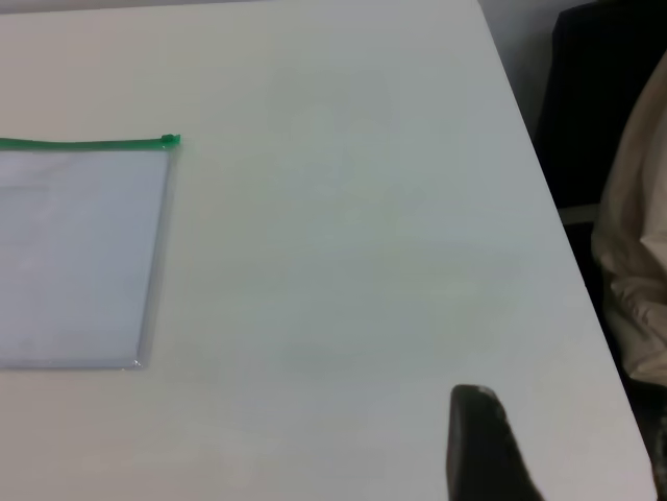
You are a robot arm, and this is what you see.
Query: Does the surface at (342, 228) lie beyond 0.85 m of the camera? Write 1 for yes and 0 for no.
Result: 0
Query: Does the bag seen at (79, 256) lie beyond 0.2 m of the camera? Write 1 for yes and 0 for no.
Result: 1
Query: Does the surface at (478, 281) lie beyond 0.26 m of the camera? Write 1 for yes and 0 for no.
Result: 1
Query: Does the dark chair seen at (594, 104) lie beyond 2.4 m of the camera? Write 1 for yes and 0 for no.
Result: 0
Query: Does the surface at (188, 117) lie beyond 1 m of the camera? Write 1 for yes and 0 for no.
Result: 0
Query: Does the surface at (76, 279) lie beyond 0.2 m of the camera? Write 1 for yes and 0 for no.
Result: 1
